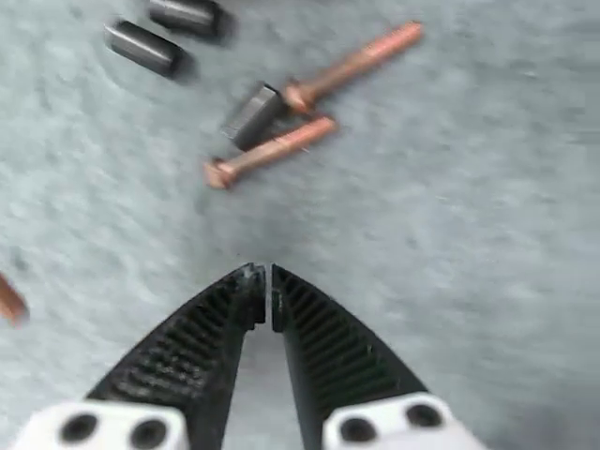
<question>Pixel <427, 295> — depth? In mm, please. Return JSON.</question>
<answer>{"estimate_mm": 237}</answer>
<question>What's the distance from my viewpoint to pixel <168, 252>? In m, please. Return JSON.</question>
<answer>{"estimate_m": 0.260}</answer>
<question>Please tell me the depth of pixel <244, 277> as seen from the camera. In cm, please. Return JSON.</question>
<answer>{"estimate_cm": 12.2}</answer>
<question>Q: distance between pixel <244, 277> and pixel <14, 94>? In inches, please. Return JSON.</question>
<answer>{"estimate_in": 8.7}</answer>
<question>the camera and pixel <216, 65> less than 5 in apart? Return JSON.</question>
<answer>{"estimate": false}</answer>
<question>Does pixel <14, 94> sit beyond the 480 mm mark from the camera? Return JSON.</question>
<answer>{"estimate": false}</answer>
